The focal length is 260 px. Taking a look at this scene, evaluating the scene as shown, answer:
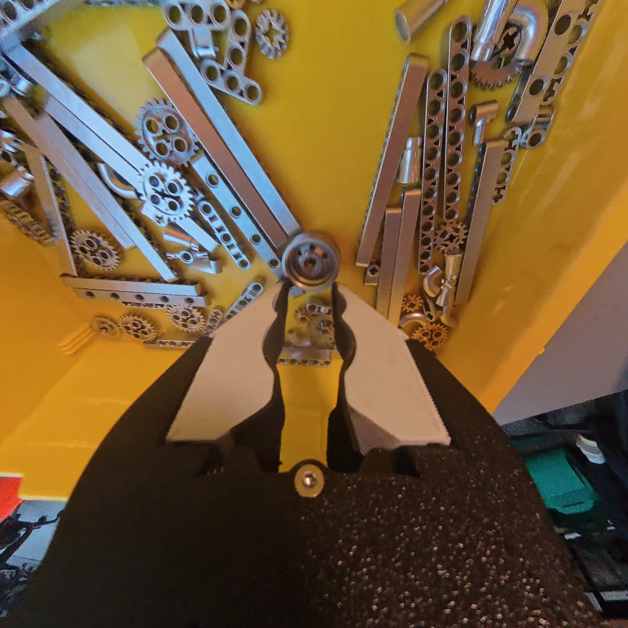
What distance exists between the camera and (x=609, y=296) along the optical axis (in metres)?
0.17

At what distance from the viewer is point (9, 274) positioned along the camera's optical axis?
0.14 meters

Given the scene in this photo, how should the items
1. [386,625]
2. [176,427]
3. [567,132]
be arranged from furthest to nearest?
[567,132]
[176,427]
[386,625]

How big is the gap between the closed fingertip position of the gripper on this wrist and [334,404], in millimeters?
79

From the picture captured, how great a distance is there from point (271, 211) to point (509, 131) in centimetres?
10.9

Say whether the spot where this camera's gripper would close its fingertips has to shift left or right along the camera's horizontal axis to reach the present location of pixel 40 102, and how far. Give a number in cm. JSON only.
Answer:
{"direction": "left", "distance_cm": 11.7}

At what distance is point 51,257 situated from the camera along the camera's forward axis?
0.518 ft

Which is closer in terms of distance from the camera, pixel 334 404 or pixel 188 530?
pixel 188 530

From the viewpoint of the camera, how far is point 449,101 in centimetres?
10.3

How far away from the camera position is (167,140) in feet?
0.38

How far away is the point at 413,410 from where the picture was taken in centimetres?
7.1

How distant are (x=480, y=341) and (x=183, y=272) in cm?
18.1

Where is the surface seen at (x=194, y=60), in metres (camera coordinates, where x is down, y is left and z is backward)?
(-0.097, 0.046, -0.101)

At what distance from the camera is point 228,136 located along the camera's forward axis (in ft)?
0.37

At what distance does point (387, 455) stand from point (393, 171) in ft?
0.37

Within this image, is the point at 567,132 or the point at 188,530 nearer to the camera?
the point at 188,530

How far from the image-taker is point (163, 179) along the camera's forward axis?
4.67 inches

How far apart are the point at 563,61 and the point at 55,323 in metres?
0.29

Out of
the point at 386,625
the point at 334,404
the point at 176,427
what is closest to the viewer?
the point at 386,625

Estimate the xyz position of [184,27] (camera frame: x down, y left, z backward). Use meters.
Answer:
(-0.102, 0.046, -0.093)

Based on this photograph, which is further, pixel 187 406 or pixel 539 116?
pixel 539 116

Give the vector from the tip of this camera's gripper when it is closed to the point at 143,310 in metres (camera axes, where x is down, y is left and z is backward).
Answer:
(0.012, 0.117, -0.029)

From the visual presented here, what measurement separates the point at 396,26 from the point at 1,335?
0.773 feet

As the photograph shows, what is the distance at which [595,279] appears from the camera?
10.4 cm

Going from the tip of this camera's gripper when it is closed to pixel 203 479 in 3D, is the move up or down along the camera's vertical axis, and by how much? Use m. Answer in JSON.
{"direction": "down", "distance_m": 0.047}

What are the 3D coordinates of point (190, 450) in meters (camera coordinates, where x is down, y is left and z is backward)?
(0.032, 0.029, -0.061)

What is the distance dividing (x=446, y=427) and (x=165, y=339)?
190mm
